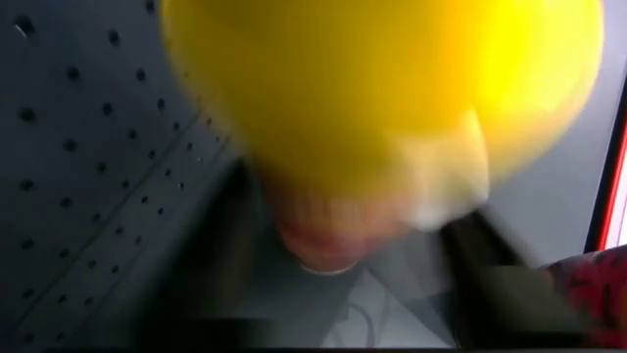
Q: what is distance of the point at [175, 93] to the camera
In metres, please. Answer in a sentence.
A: The z-distance from the camera to the point at [175, 93] is 0.214 m.
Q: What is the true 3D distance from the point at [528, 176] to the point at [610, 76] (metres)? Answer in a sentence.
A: The 3D distance between the point at [528, 176] and the point at [610, 76] comes to 0.140 m.
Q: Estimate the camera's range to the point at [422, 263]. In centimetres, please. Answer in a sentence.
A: The camera sees the point at [422, 263] at a depth of 22.9 cm.
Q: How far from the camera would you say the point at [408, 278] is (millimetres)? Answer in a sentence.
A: The depth of the point at [408, 278] is 225 mm.
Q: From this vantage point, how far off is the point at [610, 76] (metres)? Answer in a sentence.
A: From the viewpoint of this photo, the point at [610, 76] is 0.290 m away.
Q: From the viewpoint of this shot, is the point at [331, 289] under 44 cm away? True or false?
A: True
